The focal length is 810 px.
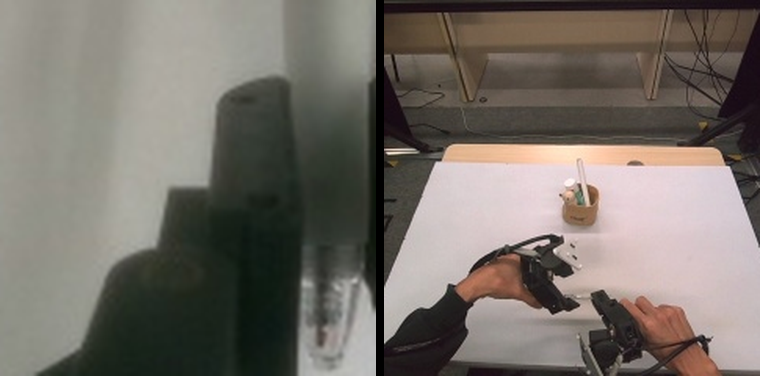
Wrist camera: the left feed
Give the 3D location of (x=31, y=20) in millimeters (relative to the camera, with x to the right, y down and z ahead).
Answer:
(-29, -32, 153)

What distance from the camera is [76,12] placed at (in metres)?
0.163

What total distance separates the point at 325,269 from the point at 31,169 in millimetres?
83

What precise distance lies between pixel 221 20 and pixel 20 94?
0.238 feet

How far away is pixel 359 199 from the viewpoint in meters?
0.091

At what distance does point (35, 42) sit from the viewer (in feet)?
0.510

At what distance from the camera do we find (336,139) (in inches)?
3.56

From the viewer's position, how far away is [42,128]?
161 mm

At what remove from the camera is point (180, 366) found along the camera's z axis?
5.7 centimetres

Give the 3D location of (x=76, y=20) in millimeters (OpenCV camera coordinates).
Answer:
(-22, -34, 163)

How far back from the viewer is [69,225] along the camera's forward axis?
0.172m

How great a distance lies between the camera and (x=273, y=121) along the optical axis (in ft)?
0.303

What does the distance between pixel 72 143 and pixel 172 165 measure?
37 mm

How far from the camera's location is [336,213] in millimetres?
91

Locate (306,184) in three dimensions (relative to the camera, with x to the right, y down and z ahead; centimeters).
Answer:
(1.4, -0.1, 9.2)
